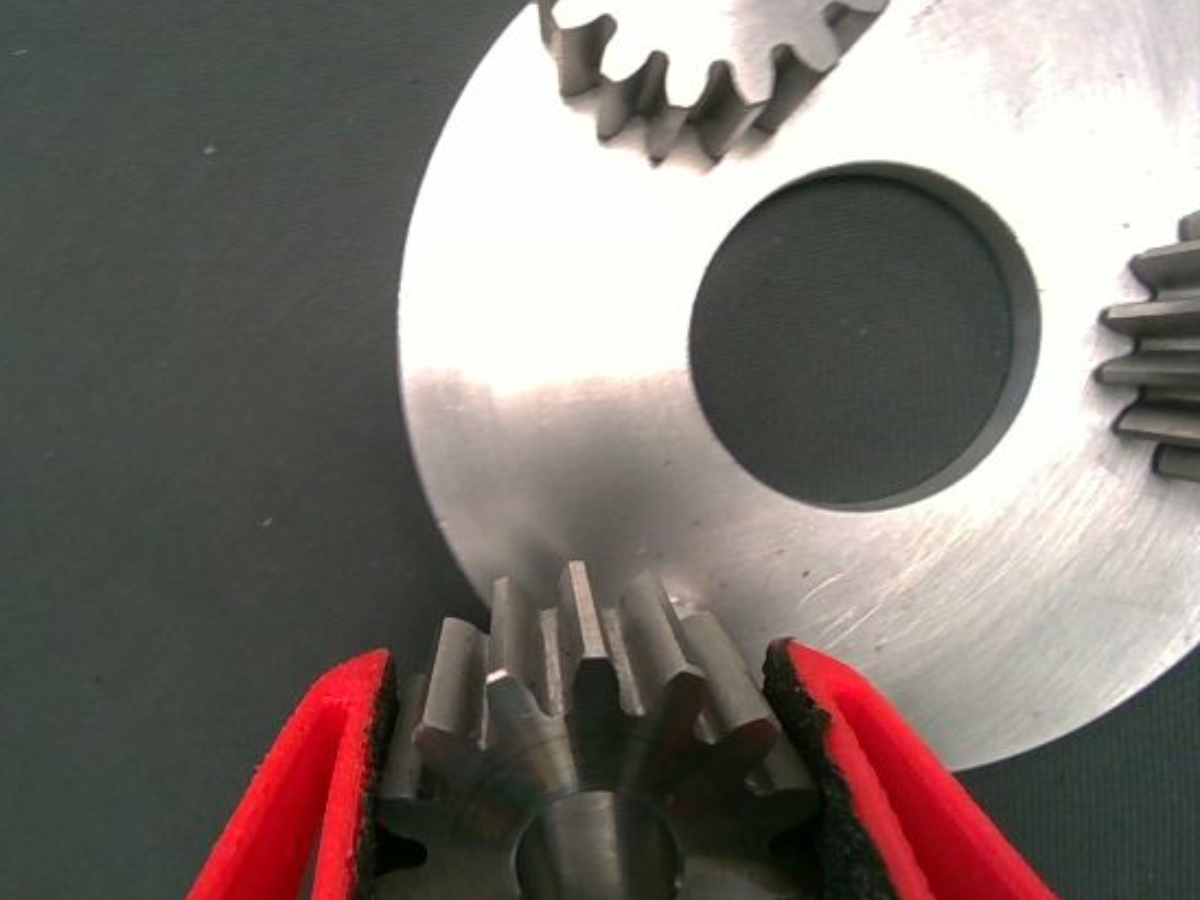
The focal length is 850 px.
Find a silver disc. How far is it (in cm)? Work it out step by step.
Position in the image: (544, 443)
Edge pixels: (399, 353), (1120, 353)
Apparent size = 1120 − 399 = 721 px
True size ≈ 10.5 cm
Distance from the camera = focal length × true size / apparent size = 850 × 10.5 / 721 = 12.4 cm
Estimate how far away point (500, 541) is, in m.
0.129
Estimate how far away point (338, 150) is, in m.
0.129
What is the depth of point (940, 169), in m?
0.119
